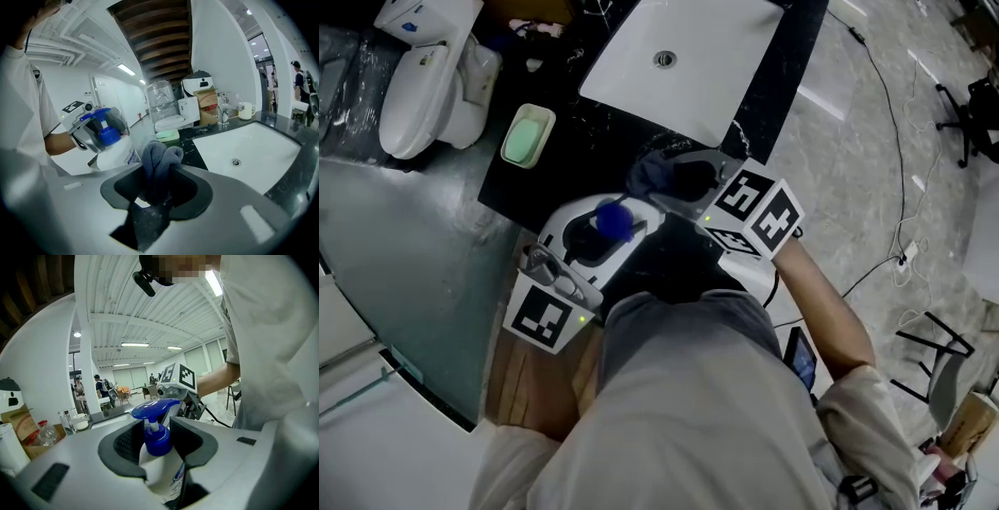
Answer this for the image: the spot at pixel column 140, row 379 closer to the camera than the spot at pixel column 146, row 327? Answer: no
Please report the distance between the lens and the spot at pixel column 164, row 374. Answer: Depth: 0.7 feet.
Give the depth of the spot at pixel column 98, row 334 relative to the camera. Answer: Close to 6.3 feet.
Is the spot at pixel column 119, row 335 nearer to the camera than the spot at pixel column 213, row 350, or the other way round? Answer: Going with the spot at pixel column 119, row 335.
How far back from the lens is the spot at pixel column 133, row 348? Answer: About 11.8 feet.
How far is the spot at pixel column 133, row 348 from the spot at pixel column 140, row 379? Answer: About 6.2 feet.
